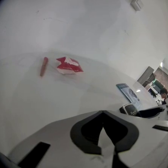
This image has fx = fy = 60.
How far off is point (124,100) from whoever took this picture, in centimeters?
17.4 cm.
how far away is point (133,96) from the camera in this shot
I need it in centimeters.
20.3 cm.
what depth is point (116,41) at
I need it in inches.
12.3 in.
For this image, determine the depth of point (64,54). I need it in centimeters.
32.9 cm.
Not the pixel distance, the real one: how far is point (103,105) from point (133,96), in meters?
0.188 m.
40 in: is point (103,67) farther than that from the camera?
No.
